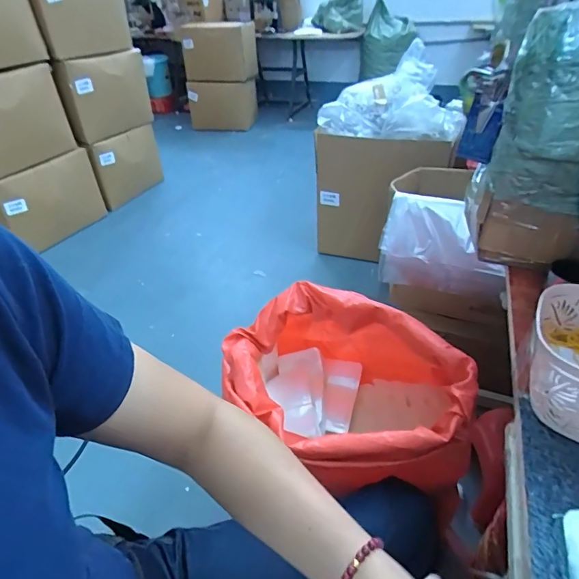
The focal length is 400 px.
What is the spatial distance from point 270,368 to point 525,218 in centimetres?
55.9

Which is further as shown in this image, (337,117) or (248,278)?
(248,278)

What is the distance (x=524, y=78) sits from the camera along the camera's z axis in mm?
551

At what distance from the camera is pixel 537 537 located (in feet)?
1.204

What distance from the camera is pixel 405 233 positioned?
3.803ft

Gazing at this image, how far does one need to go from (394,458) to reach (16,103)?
2.213 m

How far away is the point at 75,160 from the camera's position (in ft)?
6.819

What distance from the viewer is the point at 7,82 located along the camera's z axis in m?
1.828

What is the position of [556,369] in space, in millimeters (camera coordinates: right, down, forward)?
(264, 79, 399)

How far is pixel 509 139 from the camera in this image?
1.941 feet

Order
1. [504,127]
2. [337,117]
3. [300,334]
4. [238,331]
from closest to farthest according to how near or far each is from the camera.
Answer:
[504,127]
[238,331]
[300,334]
[337,117]

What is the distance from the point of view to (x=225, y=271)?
78.56 inches

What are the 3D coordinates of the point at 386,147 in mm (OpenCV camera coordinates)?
(355, -520, 1472)

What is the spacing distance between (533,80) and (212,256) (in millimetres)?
1694

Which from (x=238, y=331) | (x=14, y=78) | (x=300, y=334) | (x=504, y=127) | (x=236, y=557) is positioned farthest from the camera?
(x=14, y=78)

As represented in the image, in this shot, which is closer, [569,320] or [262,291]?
[569,320]

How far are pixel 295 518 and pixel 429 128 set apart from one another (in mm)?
1526

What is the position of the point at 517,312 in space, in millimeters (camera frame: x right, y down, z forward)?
(348, 35, 616)

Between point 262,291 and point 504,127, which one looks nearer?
point 504,127

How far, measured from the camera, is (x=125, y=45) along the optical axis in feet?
6.867

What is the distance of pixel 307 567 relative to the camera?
0.305m

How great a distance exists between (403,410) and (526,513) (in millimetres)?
442

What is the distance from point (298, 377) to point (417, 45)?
5.391ft
